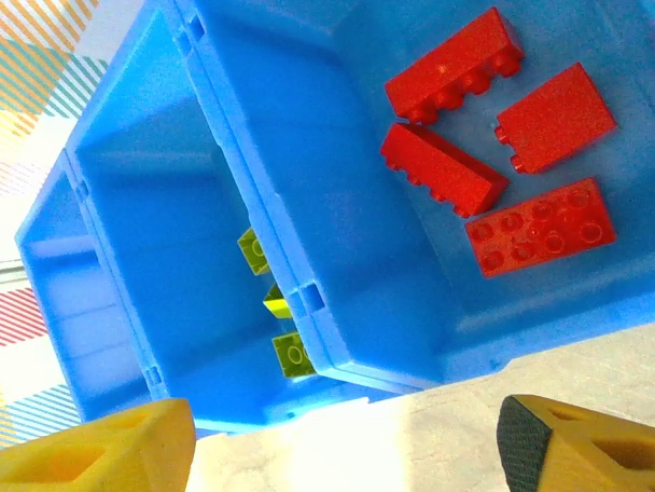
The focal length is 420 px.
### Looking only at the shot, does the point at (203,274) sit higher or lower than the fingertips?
higher

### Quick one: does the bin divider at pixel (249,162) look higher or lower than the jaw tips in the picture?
higher

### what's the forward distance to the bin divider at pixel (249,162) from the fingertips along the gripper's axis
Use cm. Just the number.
11.9

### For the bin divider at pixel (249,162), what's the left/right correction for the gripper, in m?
left: 0.042

